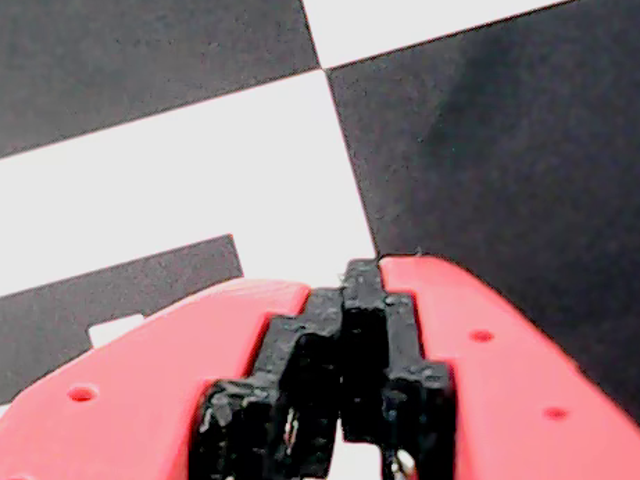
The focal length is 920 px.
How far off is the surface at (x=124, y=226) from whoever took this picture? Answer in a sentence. From the lens, the surface at (x=124, y=226) is about 8.6 cm away.
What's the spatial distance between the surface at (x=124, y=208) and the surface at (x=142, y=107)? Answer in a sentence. The distance separating the surface at (x=124, y=208) and the surface at (x=142, y=107) is roughly 1.0 cm.
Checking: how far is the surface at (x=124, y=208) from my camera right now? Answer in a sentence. The distance from the camera to the surface at (x=124, y=208) comes out to 8.6 cm.
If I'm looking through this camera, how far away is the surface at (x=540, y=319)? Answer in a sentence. The camera is separated from the surface at (x=540, y=319) by 8.2 cm.
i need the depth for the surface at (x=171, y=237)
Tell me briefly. The surface at (x=171, y=237) is at a depth of 8.5 cm.
